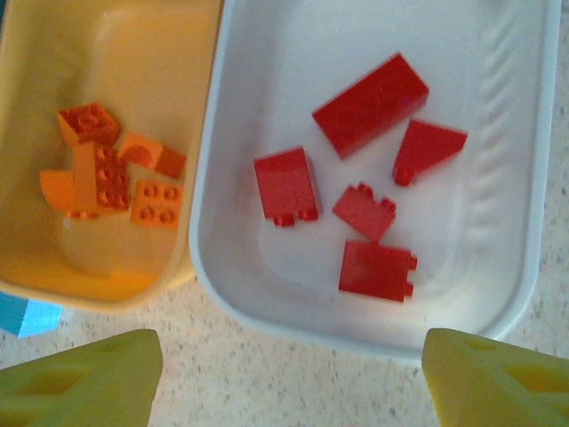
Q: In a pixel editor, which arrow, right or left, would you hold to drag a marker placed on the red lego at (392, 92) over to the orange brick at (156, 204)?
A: Left
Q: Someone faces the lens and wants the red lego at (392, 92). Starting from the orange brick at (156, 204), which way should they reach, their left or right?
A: Left
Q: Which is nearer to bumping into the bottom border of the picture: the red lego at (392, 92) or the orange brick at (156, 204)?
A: The orange brick
